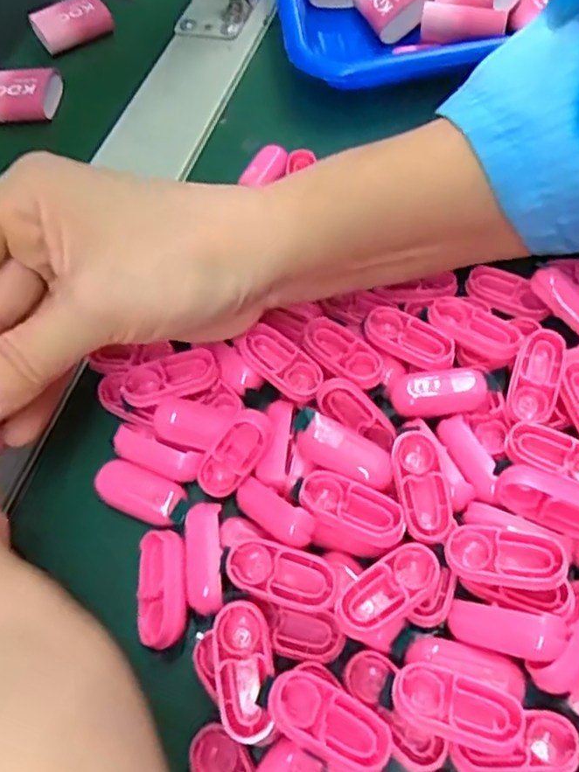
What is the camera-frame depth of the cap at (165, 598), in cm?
21.1
